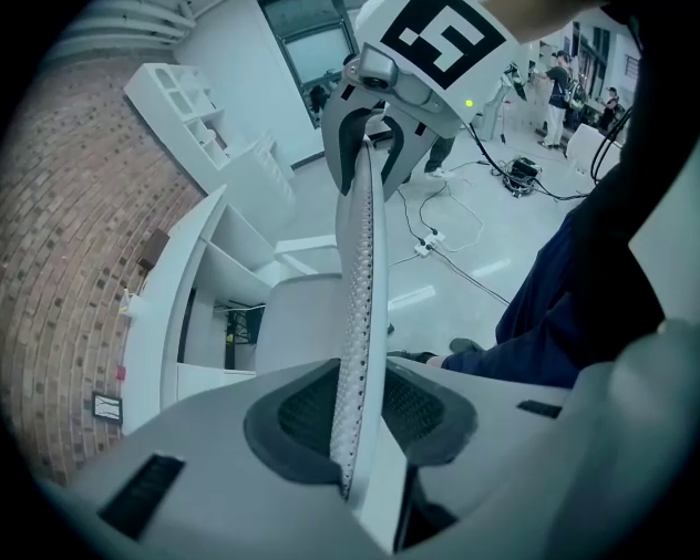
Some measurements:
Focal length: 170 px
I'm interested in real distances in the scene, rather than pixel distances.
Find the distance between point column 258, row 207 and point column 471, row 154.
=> Roughly 2.322 m.
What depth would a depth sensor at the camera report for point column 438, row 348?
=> I'd say 0.744 m.
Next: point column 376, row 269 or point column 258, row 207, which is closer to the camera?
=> Looks like point column 376, row 269.
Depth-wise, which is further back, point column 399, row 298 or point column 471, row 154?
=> It would be point column 471, row 154.
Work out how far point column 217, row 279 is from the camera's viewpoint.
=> Approximately 0.817 m.
